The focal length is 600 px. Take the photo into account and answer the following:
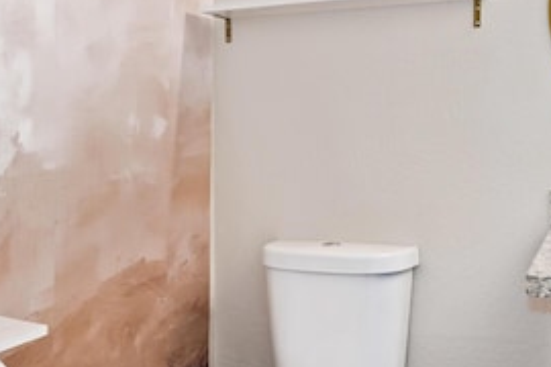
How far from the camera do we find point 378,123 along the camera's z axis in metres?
1.81

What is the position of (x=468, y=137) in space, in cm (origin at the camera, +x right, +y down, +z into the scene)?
(56, -13, 168)

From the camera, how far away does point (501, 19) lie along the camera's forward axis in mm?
1611

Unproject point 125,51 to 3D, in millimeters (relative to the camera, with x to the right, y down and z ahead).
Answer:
(-407, -371, 1703)

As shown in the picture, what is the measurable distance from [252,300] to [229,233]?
236 mm

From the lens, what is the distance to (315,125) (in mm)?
1917

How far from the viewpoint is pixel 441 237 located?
1747mm

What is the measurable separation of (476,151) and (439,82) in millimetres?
231

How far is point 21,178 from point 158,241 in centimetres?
51

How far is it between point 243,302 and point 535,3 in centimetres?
132

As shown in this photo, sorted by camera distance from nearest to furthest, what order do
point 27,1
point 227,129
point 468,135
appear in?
point 27,1 < point 468,135 < point 227,129

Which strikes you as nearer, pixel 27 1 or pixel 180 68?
pixel 27 1

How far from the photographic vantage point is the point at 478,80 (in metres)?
1.65

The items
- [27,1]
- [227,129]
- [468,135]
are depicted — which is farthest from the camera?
[227,129]

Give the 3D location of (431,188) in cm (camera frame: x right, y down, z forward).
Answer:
(47, 1, 175)

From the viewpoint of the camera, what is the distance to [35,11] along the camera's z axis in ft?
4.76

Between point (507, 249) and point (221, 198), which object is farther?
point (221, 198)

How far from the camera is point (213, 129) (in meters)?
2.08

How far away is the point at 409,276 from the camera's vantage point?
1.74m

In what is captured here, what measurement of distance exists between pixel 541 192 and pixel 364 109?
1.90ft

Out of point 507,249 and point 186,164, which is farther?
point 186,164

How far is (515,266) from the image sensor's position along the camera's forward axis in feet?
5.44

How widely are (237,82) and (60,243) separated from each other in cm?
78
